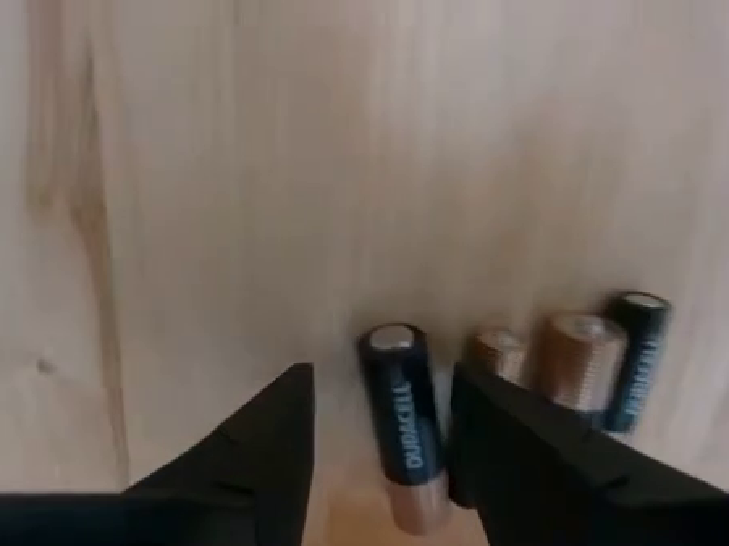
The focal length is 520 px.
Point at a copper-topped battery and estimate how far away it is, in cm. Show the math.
Location: (585, 340)
Opposite edges: (544, 349), (617, 372)
Span in pixels = √((617 − 544)² + (372 − 349)²) = 77 px
Actual span ≈ 1.5 cm
Distance = focal length × actual span / span in pixels = 520 × 1.5 / 77 = 10.1 cm
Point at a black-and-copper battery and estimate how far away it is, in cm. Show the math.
Location: (636, 309)
Opposite edges: (636, 424), (637, 293)
Span in pixels = √((637 − 636)² + (424 − 293)²) = 131 px
Actual span ≈ 2.9 cm
Distance = focal length × actual span / span in pixels = 520 × 2.9 / 131 = 11.5 cm
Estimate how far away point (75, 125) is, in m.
0.09
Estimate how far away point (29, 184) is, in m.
0.09
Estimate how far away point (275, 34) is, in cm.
8.7
